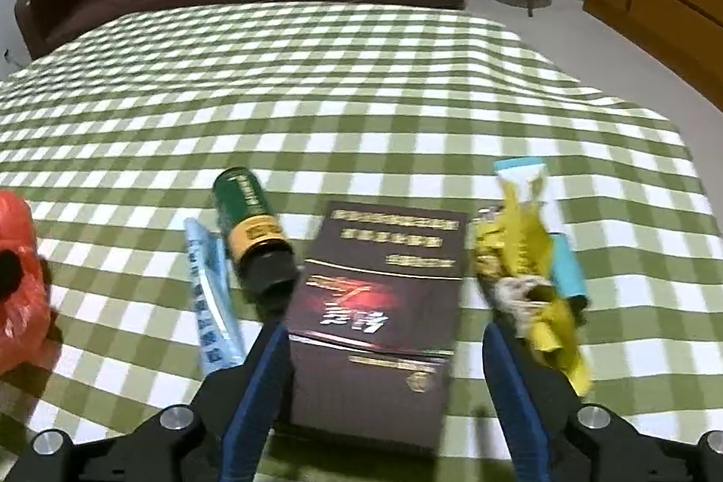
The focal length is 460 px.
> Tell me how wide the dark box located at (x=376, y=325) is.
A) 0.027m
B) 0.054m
B
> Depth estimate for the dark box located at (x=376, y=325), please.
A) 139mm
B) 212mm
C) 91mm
A
